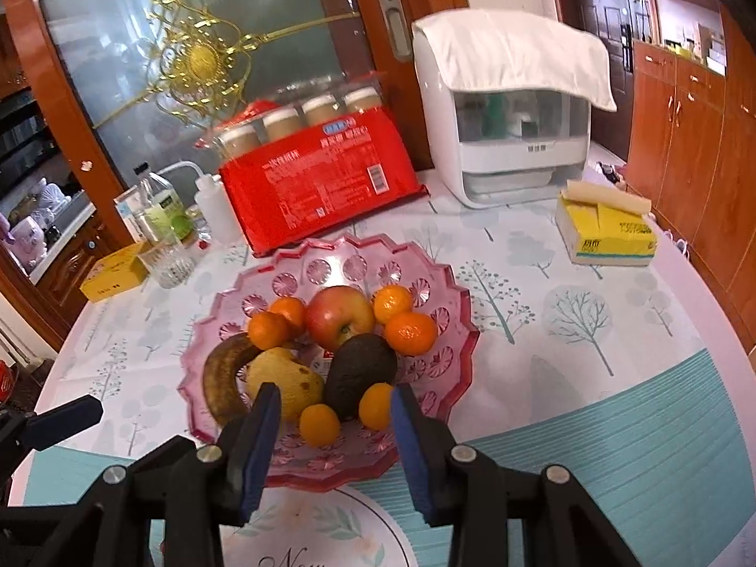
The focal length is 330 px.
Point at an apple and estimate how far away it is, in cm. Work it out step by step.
Pixel: (338, 312)
Edges: (308, 330), (367, 300)
Apparent size = sqrt((367 - 308)^2 + (330 - 300)^2) = 66 px
Real size ≈ 6.5 cm
Distance = focal length * real size / apparent size = 330 * 6.5 / 66 = 32.5 cm
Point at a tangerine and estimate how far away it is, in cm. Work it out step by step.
Pixel: (412, 332)
Edges: (383, 333), (437, 333)
Apparent size = 437 - 383 = 54 px
Real size ≈ 4.6 cm
Distance = focal length * real size / apparent size = 330 * 4.6 / 54 = 28.1 cm
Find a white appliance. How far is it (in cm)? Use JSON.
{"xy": [508, 123], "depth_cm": 34.9}
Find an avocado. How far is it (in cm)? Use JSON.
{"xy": [364, 361], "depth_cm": 26.5}
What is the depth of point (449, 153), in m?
0.413
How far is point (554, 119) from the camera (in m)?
0.333
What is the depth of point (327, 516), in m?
0.232
